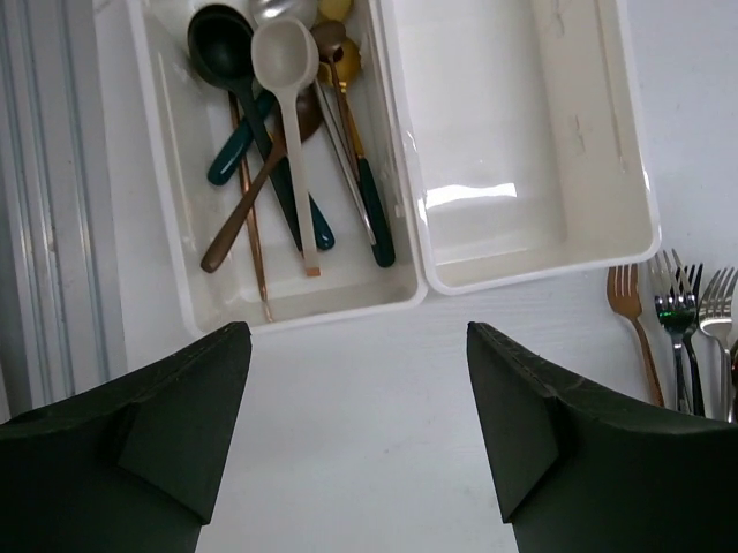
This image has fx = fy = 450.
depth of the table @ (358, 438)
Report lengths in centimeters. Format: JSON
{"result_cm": 35.8}
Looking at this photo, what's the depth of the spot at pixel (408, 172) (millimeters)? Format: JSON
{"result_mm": 252}
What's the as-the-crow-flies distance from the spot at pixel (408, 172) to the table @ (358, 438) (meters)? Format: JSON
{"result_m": 0.216}
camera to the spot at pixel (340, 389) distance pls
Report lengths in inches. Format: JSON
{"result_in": 14.0}
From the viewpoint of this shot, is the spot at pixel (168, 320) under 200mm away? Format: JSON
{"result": false}
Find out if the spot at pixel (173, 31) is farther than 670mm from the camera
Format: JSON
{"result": false}
